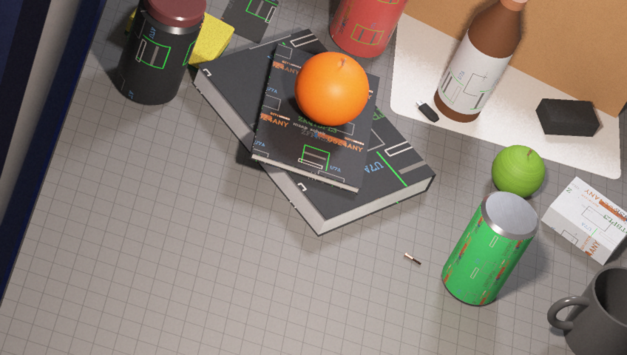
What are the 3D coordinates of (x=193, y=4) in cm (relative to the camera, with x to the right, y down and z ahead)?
(-12.8, -18.5, 191.7)

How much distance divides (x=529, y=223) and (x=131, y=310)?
1.398 ft

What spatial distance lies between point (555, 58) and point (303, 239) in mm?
461

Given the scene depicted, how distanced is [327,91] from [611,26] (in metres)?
0.406

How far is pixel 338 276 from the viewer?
6.280 feet

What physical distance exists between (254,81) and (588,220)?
1.357 feet

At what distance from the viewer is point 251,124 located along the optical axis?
198.0 centimetres

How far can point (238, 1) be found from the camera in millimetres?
2153

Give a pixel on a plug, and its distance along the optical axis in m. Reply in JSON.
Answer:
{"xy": [427, 112], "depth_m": 2.118}

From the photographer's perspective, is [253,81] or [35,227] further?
[253,81]

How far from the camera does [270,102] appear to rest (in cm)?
199.7

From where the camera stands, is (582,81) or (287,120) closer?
(287,120)

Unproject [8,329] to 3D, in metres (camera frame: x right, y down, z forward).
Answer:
(-0.295, 0.147, 1.735)

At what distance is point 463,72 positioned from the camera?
208.5 cm

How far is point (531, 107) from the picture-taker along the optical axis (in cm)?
219.3

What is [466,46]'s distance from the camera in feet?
6.793

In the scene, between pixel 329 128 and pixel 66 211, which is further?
pixel 329 128

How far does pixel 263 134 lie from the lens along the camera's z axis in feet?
6.429

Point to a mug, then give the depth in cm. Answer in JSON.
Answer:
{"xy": [591, 319], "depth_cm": 191.1}
